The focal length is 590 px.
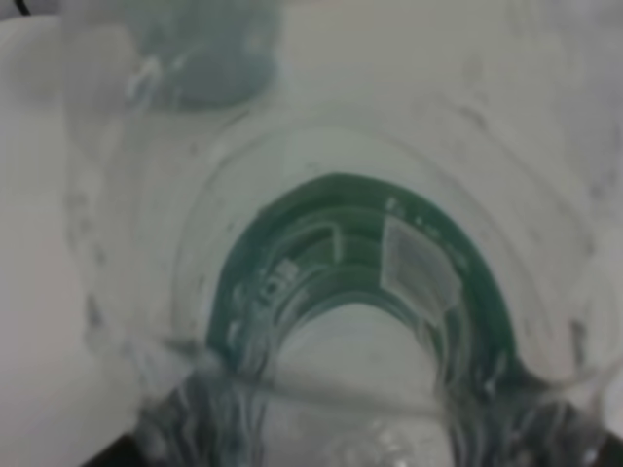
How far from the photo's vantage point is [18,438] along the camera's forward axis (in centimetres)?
14.3

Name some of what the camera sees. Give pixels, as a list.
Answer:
- bottle (350, 282)

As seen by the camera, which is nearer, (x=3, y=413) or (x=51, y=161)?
(x=3, y=413)

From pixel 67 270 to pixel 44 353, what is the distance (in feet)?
0.094

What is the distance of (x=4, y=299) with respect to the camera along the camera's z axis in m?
0.172

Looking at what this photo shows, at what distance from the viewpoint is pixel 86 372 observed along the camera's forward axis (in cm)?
15.5

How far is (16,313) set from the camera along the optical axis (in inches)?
6.61

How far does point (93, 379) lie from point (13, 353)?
2.5cm

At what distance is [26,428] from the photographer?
0.476ft

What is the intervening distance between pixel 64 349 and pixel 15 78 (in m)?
0.141

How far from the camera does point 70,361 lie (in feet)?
0.515

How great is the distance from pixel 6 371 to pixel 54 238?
46 mm

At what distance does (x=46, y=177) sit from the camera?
206mm

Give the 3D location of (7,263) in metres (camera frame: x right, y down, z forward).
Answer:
(-0.094, 0.008, 0.180)

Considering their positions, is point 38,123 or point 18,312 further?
point 38,123

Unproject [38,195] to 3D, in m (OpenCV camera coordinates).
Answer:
(-0.093, -0.014, 0.200)

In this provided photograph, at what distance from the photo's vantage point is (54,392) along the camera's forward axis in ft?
0.496
